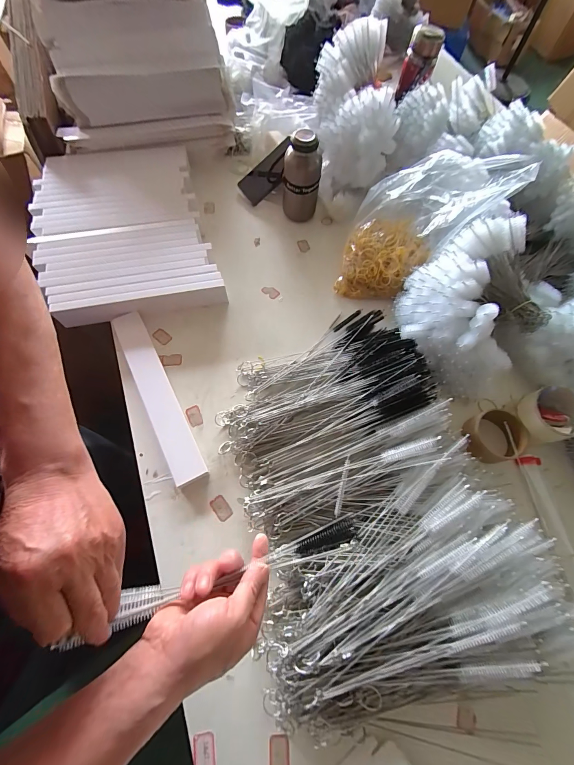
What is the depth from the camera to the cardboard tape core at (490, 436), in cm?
52.1
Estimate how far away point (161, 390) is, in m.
0.538
